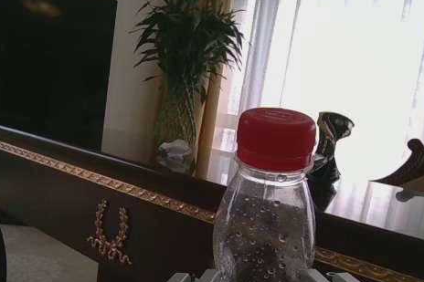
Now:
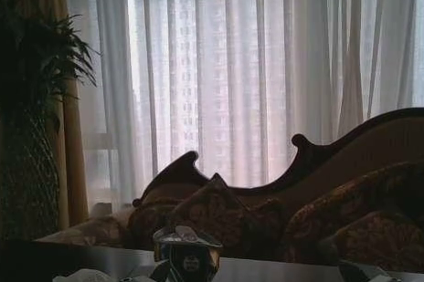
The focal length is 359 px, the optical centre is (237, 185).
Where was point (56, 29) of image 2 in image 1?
[222, 20]
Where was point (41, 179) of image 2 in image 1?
[182, 139]
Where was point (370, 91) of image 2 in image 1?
out of view
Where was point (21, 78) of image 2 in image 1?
[188, 55]
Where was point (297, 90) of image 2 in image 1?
out of view
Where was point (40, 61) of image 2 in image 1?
[205, 43]
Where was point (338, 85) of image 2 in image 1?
out of view
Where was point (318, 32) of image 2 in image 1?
out of view
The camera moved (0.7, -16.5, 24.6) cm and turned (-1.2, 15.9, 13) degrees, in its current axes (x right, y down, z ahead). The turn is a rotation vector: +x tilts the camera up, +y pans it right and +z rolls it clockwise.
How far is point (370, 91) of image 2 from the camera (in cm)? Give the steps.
Match in image 1: out of view, so can't triangulate
Estimated depth ≈ 209.2 cm
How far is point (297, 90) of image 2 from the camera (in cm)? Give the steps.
Match in image 1: out of view, so can't triangulate
Estimated depth ≈ 220.4 cm
